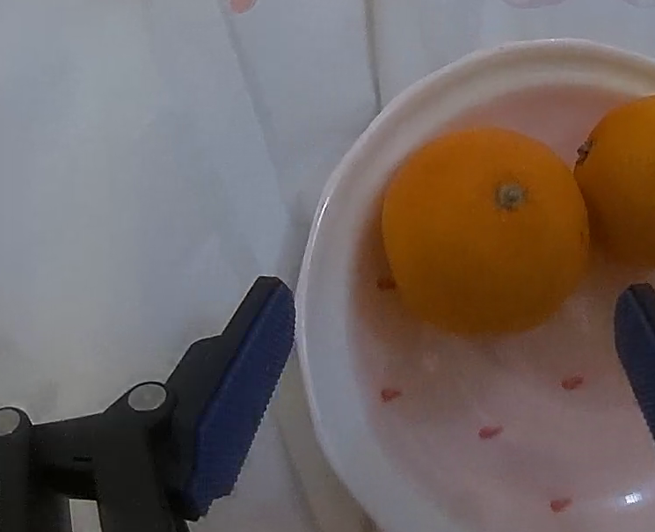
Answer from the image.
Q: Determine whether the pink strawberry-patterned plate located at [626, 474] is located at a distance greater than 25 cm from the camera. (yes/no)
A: No.
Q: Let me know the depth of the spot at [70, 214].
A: Around 17.0 cm.
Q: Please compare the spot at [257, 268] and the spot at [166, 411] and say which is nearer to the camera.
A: Should be the spot at [166, 411].
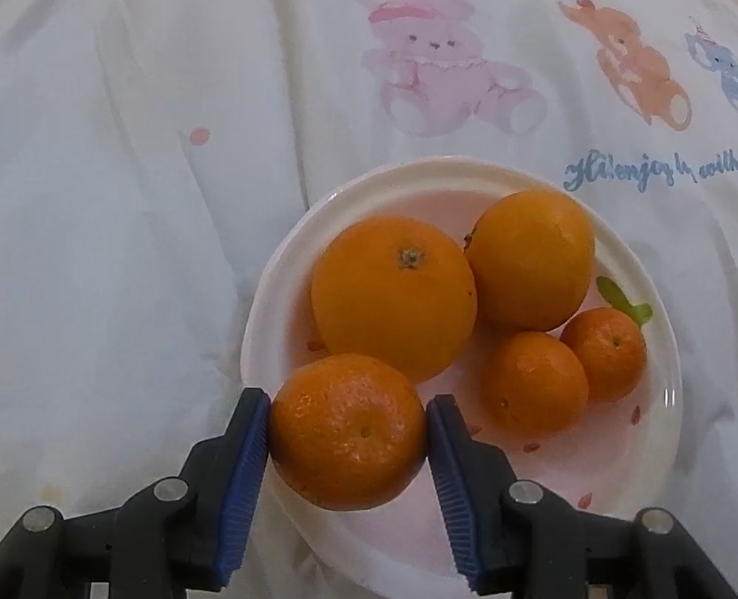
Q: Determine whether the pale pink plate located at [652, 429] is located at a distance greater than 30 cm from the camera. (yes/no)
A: No.
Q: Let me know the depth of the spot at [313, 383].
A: Around 11.0 cm.
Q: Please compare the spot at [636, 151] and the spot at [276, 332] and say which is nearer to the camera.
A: Should be the spot at [276, 332].
